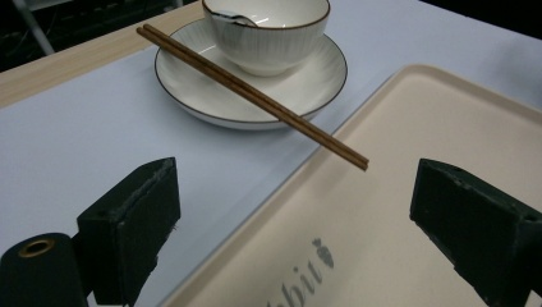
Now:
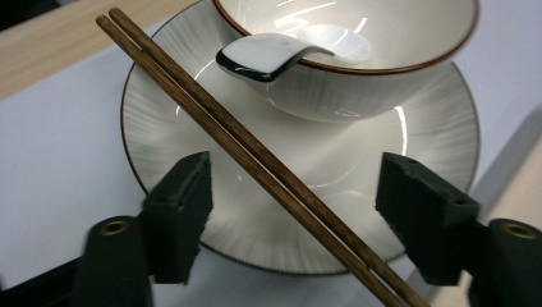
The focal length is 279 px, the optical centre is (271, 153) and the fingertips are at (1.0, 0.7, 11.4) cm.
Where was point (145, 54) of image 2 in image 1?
[165, 42]
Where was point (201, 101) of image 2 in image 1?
[199, 60]
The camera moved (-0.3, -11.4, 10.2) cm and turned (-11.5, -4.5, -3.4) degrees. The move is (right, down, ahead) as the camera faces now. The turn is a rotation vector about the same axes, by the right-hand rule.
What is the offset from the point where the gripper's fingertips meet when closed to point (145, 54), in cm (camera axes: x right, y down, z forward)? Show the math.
In image 1: (165, 42)
Lens distortion: small
Corrected for the turn = (165, 42) rotated by (11.5, 4.5, 3.4) degrees = (188, -32)
Shift in y = -32 - 54 = -86 px
Pixels from centre = -32 - 153 = -185 px
Depth = (focal length * move down - pixels from centre * move ahead) / shift = (279 * (-11.4) - (-185) * 10.2) / (-86) = (-3180.6 - (-1887)) / (-86) = -1293.6 / (-86) = 15.0 cm
Right of the camera = (x - centre x) * depth / focal length = (145 - 271) * 15.0 / 279 = -6.8 cm
Down from the camera = (y - centre y) * depth / focal length = (54 - 153) * 15.0 / 279 = -5.3 cm
Offset = (right, down, depth) - fingertips = (-6.8, -5.3, 15.0) - (1.0, 0.7, 11.4) = (-7.8, -6.0, 3.6) cm
Would the fingertips close on that exact spot? no
